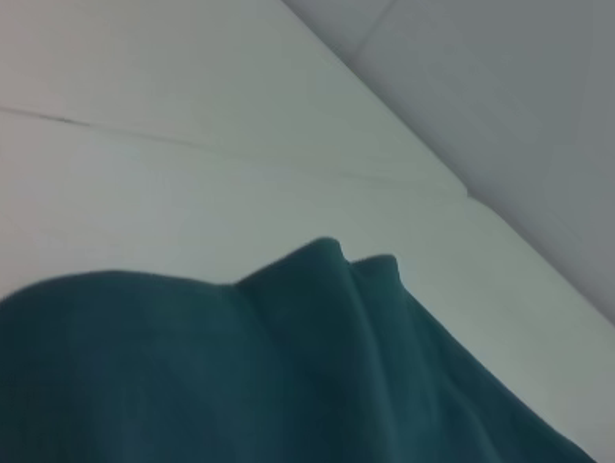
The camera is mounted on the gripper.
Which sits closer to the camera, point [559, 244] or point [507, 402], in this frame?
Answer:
point [507, 402]
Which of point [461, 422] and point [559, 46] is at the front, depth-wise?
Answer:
point [461, 422]
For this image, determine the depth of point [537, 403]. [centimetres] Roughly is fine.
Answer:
52 cm
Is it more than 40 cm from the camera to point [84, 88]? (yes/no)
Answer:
yes
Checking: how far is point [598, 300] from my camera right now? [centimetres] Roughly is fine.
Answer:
78 cm
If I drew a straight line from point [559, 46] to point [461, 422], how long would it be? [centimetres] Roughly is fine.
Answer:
49 cm
